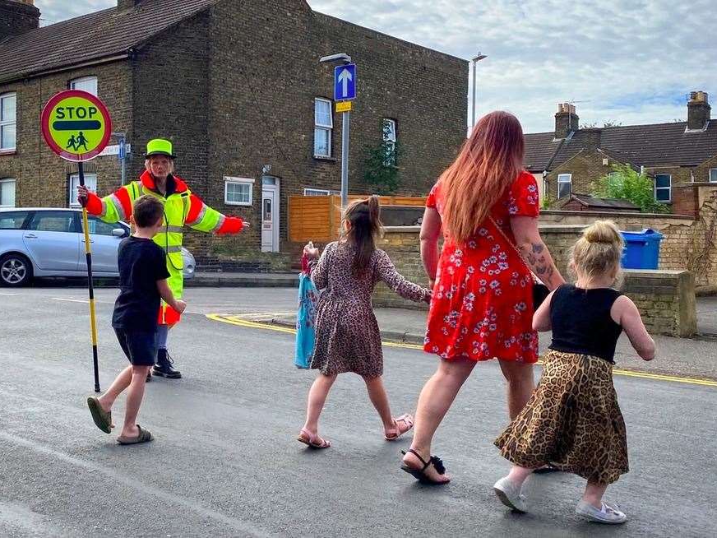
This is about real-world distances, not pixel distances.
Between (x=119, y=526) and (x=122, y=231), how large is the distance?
14.2 metres

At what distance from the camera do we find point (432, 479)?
4.50 metres

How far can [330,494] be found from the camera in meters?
4.38

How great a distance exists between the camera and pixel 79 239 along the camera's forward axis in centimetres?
1897

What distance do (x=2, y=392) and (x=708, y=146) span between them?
52420 mm

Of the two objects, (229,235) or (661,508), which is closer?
(661,508)

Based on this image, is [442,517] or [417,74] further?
[417,74]

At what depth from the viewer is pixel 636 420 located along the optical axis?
20.3ft

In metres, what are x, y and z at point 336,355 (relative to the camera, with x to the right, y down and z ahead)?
(-0.14, 0.54, 5.31)

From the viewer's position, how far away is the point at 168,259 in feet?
23.3

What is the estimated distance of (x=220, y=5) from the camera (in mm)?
26450

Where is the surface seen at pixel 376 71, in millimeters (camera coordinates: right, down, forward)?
(674, -7517, 32511)

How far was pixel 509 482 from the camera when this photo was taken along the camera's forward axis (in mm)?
4040

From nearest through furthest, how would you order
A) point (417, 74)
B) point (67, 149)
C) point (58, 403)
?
point (58, 403), point (67, 149), point (417, 74)

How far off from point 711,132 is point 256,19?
36.3 metres

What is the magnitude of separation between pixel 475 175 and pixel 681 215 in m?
15.3

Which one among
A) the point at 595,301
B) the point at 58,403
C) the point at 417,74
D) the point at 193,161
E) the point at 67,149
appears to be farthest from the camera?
the point at 417,74

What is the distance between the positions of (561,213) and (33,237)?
37.6 ft

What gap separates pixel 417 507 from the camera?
418 cm

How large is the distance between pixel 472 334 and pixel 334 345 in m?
1.25

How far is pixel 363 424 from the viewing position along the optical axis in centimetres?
599

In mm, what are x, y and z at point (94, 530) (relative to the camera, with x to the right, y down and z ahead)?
(-1196, 1181, 3837)

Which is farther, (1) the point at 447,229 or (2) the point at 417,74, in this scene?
(2) the point at 417,74
